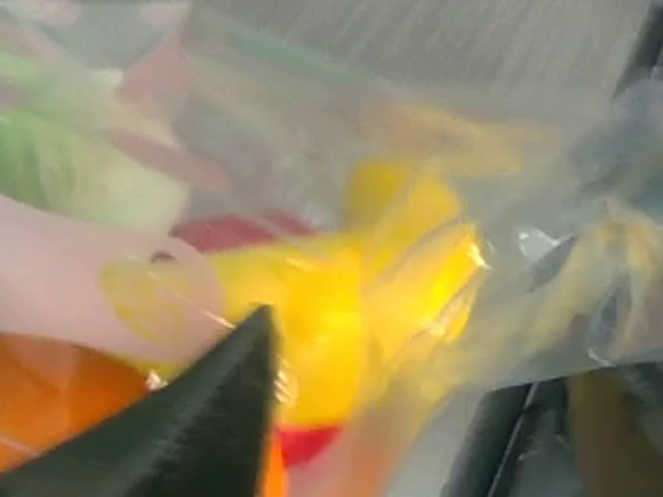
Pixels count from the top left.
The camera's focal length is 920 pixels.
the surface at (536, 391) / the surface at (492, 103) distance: 0.171 m.
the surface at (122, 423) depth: 0.101 m.
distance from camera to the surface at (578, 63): 0.588 m.
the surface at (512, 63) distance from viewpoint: 0.550 m.
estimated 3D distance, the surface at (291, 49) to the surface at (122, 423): 0.372 m.
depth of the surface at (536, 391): 0.521 m.
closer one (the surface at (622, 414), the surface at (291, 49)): The surface at (622, 414).
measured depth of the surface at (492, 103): 0.532 m.
